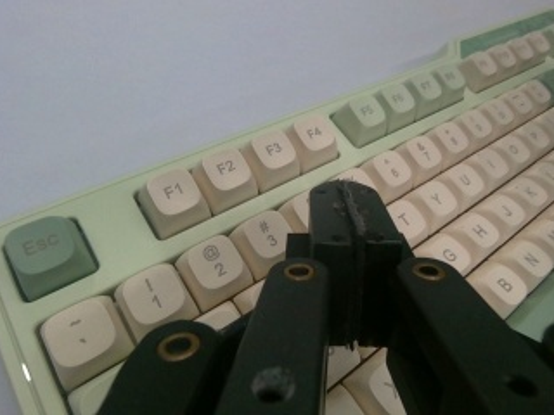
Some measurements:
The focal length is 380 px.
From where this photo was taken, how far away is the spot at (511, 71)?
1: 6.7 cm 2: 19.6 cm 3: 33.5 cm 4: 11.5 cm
2
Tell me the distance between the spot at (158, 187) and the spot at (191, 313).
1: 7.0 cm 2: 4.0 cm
2
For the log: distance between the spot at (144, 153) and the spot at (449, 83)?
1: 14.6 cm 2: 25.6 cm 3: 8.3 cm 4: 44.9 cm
1
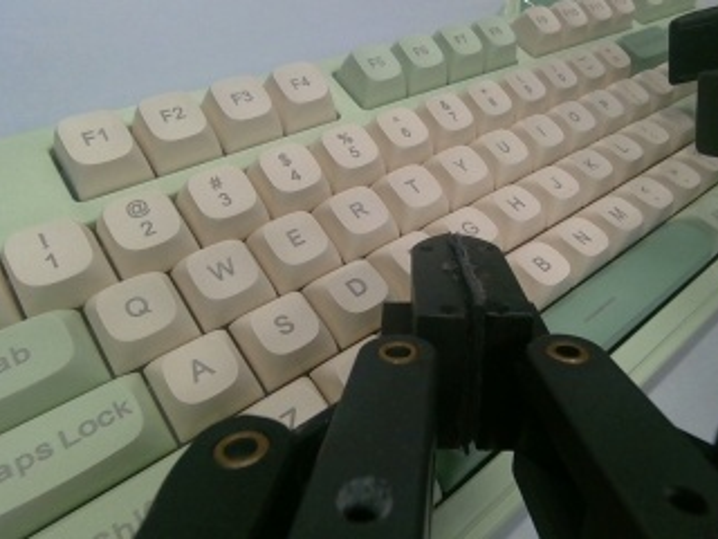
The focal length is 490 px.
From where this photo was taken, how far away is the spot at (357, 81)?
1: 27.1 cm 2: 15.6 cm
2
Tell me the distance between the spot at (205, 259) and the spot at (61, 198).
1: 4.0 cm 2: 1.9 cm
1
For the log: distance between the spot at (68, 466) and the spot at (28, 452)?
0.7 cm.
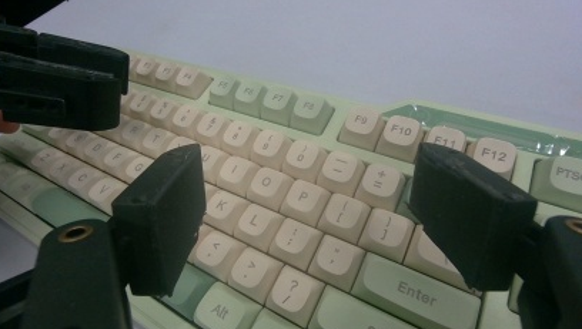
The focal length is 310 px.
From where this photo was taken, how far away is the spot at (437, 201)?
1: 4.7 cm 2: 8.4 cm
2
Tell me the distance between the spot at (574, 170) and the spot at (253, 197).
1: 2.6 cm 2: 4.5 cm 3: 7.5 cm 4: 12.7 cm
4
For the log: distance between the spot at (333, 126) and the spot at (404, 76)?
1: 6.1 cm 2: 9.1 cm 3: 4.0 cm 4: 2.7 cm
2
